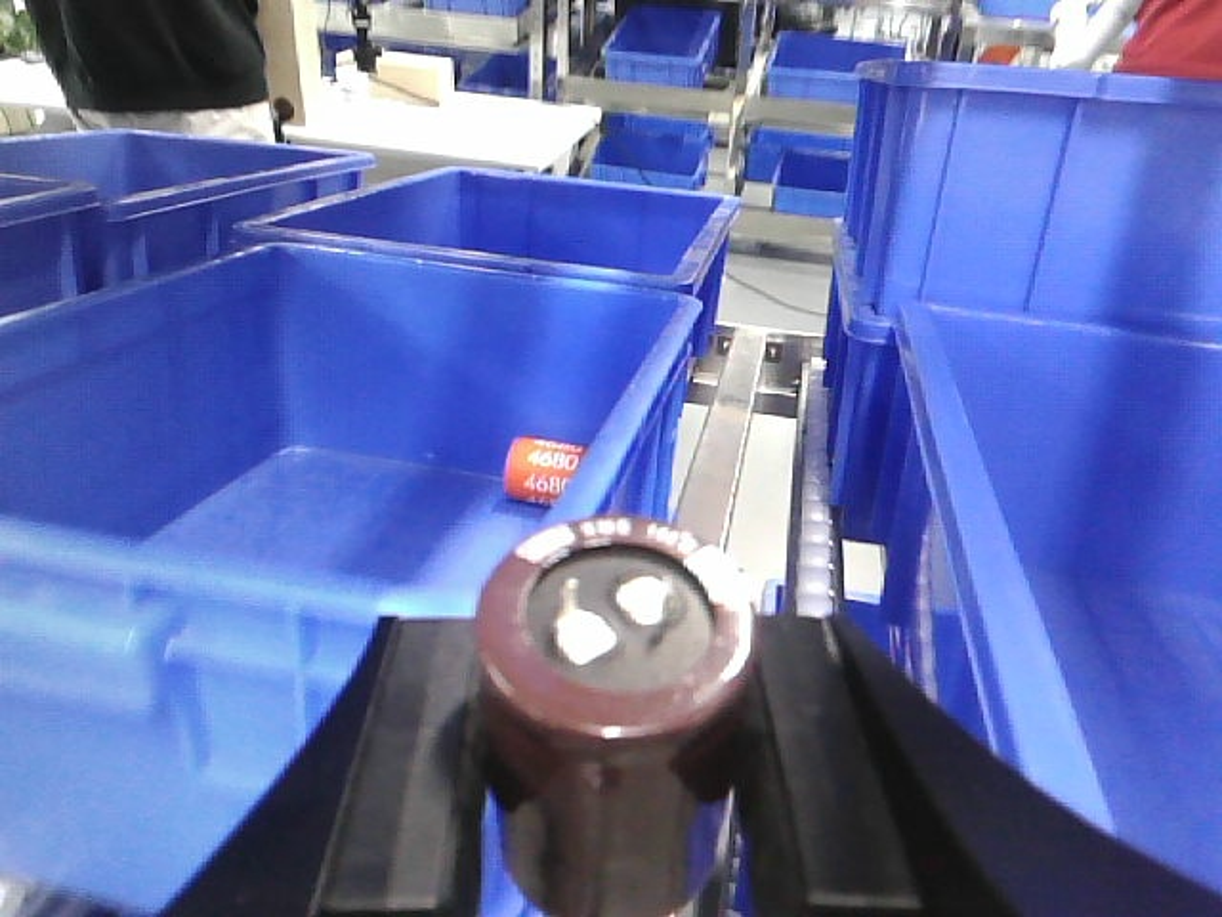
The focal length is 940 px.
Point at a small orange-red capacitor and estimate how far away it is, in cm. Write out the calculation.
Pixel: (545, 469)
Edge pixels: (537, 503), (548, 441)
Size in pixels = sqrt((548 - 537)^2 + (503 - 441)^2) = 63 px
True size: about 4.5 cm
Distance = focal length * true size / size in pixels = 940 * 4.5 / 63 = 67.1 cm
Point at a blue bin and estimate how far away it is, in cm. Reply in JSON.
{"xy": [382, 373], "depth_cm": 69.7}
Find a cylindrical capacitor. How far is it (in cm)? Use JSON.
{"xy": [613, 736], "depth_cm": 8.6}
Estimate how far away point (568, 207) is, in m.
1.081
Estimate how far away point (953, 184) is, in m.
0.584
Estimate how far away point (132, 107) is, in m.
1.490
